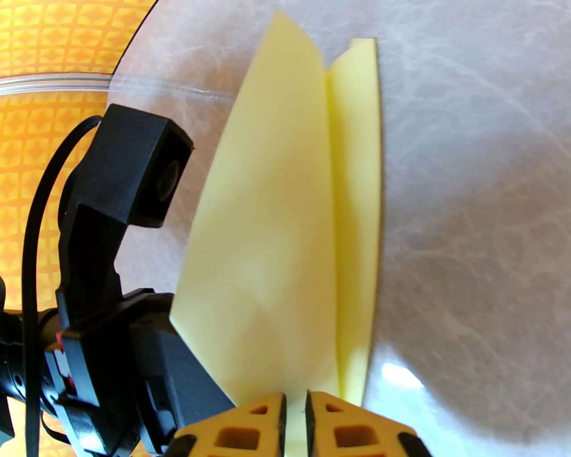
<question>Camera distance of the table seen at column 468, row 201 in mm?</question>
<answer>76 mm</answer>
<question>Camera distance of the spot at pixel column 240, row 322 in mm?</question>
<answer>92 mm</answer>
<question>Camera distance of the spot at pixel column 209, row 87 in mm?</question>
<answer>175 mm</answer>
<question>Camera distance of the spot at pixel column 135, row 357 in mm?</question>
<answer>99 mm</answer>
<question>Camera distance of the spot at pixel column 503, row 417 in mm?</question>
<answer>65 mm</answer>
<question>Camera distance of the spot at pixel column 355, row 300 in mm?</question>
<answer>107 mm</answer>
